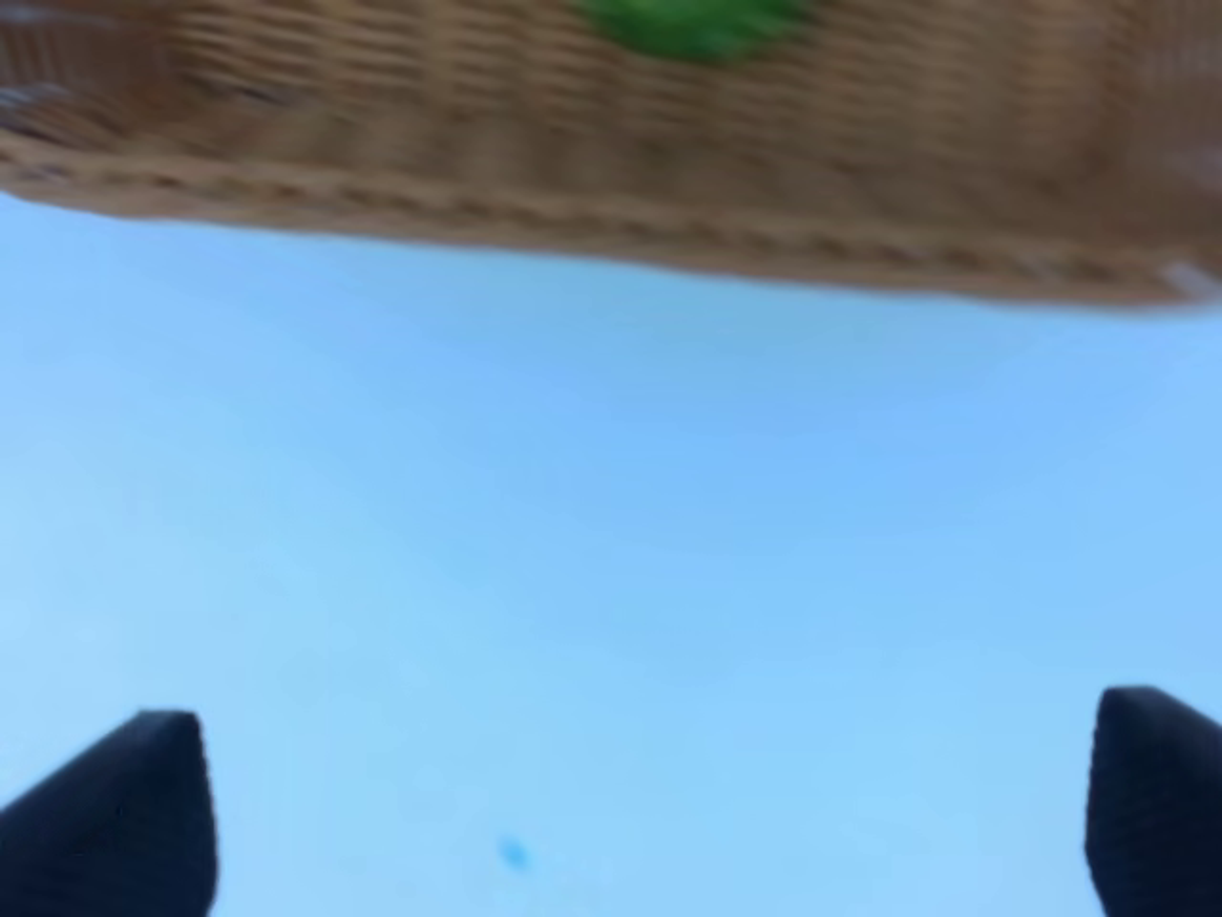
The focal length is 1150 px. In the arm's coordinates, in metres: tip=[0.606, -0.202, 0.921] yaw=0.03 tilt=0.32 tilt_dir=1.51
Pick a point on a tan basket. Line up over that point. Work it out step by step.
Tan basket: at (1007, 148)
Where the gripper would land: (602, 529)
Gap right in the picture ≈ 0.103 m
Gap up in the picture ≈ 0.098 m
Picture right, in the arm's axes = (cos(yaw), sin(yaw)) = (cos(0.03), sin(0.03)) = (1.000, 0.030)
Picture up, in the arm's axes = (-sin(yaw), cos(yaw)) = (-0.030, 1.000)
Move = gap right · picture right + gap up · picture up = 0.103 · (1.000, 0.030) + 0.098 · (-0.030, 1.000) = (0.100, 0.101) m
Goal = tip + move = (0.606, -0.202) + (0.100, 0.101) = (0.706, -0.101) m
Length of the move = √(0.100² + 0.101²) = 0.142 m
Already lined up (within 0.02 m)? 0.142 ≥ 0.02, so no
